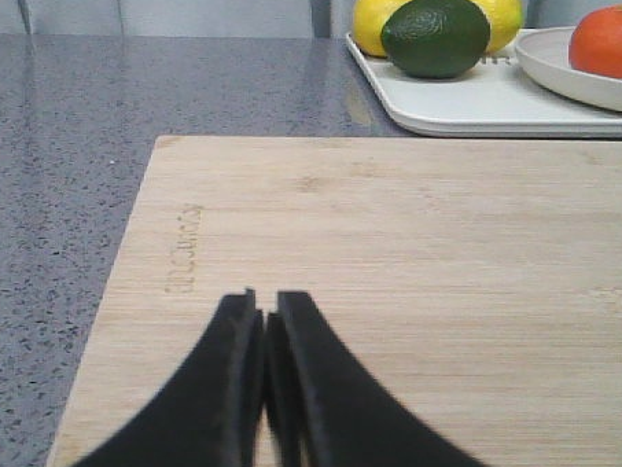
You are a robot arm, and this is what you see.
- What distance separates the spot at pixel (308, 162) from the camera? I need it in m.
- The depth is 0.348 m.
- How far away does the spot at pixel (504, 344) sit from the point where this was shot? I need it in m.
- Depth: 0.227 m.
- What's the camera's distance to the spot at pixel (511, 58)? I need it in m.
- Roughly 0.609 m.
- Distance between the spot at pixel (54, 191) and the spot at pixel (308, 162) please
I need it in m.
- 0.132 m
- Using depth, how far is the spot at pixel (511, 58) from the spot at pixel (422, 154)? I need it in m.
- approx 0.293 m
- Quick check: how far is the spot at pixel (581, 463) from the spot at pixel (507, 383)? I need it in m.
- Around 0.030 m.
